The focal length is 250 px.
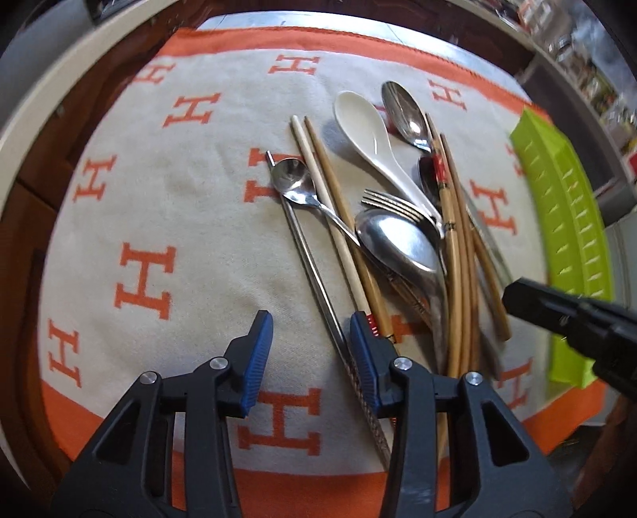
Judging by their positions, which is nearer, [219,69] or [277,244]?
[277,244]

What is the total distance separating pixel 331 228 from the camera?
0.14m

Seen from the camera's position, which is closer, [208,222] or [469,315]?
[469,315]

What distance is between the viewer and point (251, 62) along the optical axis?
19.3cm

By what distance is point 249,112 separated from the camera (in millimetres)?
167

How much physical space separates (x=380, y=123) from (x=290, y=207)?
93 mm

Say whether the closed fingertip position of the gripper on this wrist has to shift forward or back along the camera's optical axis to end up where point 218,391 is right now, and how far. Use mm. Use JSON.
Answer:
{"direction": "back", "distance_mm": 63}

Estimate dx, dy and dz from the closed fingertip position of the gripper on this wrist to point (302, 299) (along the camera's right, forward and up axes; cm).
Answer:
(-0.5, -0.3, 0.9)

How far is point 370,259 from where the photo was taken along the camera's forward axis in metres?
0.13

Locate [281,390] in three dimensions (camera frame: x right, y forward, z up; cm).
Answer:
(-1.6, 11.2, -7.2)

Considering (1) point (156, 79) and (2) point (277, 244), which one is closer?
(2) point (277, 244)

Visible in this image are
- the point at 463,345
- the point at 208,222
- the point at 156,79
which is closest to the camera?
the point at 463,345

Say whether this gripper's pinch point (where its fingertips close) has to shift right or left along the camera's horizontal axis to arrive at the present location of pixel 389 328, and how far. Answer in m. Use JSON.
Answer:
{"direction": "right", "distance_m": 0.041}

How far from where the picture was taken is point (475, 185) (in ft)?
0.54

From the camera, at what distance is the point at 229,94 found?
17.4cm

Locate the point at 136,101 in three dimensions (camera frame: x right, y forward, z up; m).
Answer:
(-0.182, 0.169, 0.154)

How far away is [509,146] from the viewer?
19.0cm

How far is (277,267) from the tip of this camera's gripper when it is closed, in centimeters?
3.2

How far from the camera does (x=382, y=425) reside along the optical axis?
0.351 ft

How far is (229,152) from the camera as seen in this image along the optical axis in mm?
154

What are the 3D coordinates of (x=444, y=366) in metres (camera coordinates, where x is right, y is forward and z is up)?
(0.074, 0.113, -0.065)

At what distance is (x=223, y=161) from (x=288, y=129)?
0.05 meters

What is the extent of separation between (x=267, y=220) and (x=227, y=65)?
194 millimetres

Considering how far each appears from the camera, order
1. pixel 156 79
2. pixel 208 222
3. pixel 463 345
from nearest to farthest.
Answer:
1. pixel 463 345
2. pixel 208 222
3. pixel 156 79

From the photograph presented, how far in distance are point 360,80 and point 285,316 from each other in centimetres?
21.8

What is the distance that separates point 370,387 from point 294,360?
0.06 metres

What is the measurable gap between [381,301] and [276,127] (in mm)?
139
